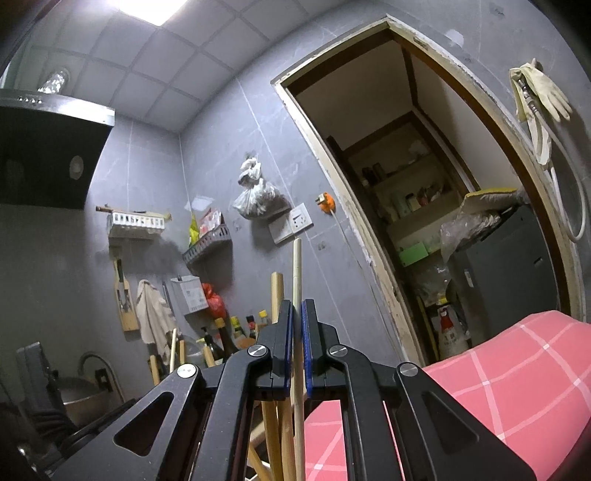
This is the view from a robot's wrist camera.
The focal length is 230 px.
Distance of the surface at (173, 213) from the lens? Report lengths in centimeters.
107.2 cm

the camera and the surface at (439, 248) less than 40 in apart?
No

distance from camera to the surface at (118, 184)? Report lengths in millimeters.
829 mm

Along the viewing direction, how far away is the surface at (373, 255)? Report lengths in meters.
0.704 m

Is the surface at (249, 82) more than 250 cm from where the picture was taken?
No

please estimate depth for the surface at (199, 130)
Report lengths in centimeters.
122.1 cm

